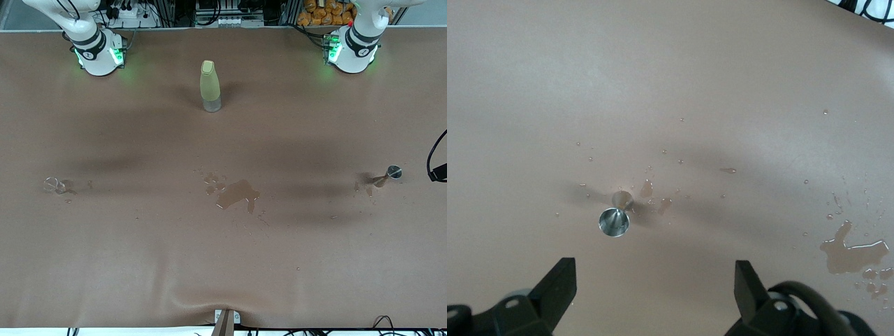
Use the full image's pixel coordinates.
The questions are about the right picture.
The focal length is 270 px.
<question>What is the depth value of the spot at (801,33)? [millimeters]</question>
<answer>It's roughly 496 mm from the lens.</answer>
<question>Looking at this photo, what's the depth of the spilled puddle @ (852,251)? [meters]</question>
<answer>Maybe 0.591 m.</answer>
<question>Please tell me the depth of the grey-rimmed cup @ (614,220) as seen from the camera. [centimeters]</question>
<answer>About 42.9 cm from the camera.</answer>
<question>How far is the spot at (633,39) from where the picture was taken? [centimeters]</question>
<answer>48.1 cm from the camera.</answer>
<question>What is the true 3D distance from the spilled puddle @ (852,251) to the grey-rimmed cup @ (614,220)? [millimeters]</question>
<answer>approx 524 mm</answer>
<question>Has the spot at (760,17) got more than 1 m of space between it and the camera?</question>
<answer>no</answer>
